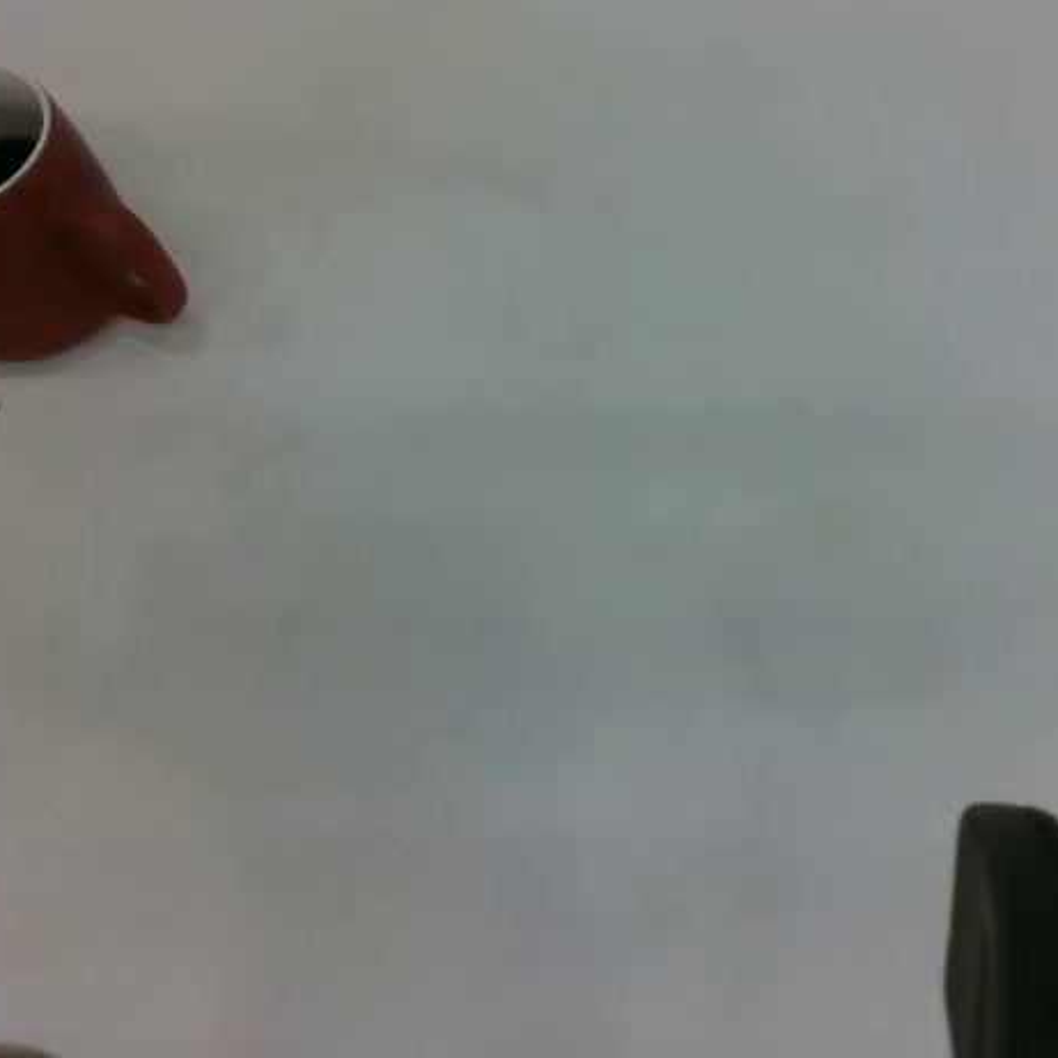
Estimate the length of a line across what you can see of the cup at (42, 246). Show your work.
Real size ≈ 10.9 cm
Opposite edges: (42, 88), (42, 356)
Apparent size = 356 - 88 = 268 px
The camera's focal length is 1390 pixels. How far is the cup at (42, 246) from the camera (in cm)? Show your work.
Depth = focal length * real size / apparent size = 1390 * 10.9 / 268 = 56.5 cm
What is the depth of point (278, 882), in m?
0.474
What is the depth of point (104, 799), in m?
0.489
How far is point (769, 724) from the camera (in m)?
0.499
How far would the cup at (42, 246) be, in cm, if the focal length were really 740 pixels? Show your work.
Depth = focal length * real size / apparent size = 740 * 10.9 / 268 = 30.1 cm
